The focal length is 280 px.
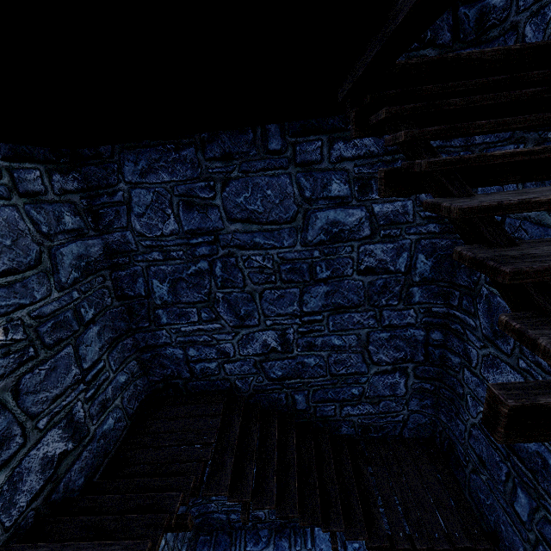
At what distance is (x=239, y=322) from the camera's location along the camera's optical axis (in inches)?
205

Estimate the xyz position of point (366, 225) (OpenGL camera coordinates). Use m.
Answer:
(1.49, 0.81, -4.53)

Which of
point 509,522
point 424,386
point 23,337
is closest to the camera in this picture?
point 23,337

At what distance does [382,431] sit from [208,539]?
5557mm

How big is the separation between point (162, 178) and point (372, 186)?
3.32 metres

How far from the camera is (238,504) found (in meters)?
7.01

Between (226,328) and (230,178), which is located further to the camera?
(226,328)

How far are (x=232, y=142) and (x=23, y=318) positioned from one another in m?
3.55

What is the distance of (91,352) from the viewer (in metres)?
4.29

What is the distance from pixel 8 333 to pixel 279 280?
142 inches

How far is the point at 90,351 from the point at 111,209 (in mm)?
2289

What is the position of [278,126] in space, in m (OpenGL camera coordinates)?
(0.04, 2.21, -4.07)

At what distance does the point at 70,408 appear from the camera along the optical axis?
150 inches

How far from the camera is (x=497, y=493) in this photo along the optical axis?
13.8 feet

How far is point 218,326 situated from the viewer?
207 inches

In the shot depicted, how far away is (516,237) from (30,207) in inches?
240

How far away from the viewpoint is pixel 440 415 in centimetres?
558

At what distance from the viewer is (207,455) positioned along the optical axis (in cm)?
435

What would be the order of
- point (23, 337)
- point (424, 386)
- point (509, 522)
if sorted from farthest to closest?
point (424, 386), point (509, 522), point (23, 337)

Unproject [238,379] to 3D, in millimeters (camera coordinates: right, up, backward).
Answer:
(-771, -2136, -5672)

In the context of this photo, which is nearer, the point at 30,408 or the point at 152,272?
the point at 30,408

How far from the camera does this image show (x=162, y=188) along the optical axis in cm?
442

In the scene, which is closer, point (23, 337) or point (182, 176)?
point (23, 337)
